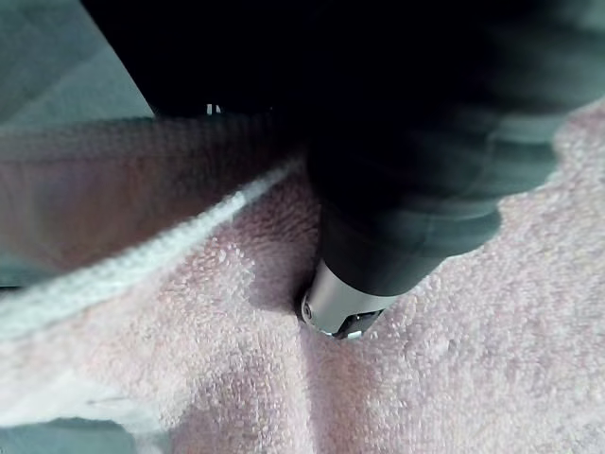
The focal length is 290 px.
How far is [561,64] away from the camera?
0.08 metres

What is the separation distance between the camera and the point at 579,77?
80mm

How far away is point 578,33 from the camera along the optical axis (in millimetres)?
73

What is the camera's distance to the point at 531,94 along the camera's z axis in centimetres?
8.4

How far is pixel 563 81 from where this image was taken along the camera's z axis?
81 millimetres

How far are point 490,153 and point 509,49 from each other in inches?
1.19

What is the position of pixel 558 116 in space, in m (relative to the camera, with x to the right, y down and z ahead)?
(0.079, -0.038, 0.090)

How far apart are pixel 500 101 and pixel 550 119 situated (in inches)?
0.76

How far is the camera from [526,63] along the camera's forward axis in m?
0.08

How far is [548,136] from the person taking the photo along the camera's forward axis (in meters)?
0.10

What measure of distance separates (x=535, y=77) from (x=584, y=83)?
15 mm

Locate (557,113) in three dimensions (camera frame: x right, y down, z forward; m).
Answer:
(0.077, -0.038, 0.088)

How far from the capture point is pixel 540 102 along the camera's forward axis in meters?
0.09

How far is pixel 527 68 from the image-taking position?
0.08 m

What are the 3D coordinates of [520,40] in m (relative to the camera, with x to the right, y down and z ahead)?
(0.057, -0.053, 0.077)
